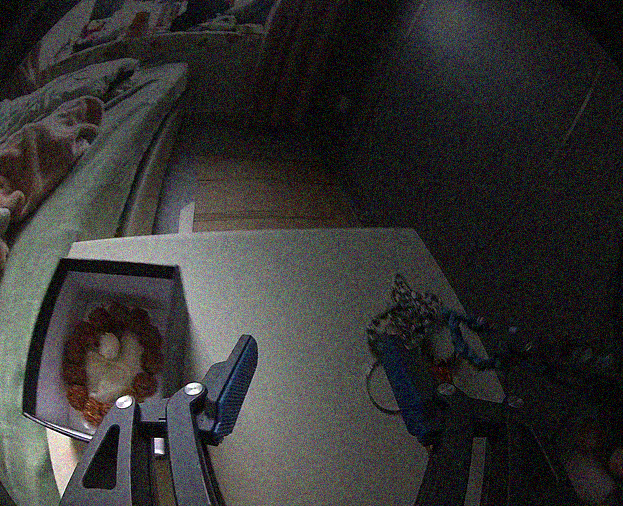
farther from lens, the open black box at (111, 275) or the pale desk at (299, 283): The pale desk
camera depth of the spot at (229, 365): 83 mm
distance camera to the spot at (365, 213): 1037 mm
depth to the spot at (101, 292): 137 mm
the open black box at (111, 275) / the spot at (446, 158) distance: 790 mm
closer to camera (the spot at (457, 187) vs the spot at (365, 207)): The spot at (457, 187)
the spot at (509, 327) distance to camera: 457 mm
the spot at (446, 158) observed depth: 634 mm
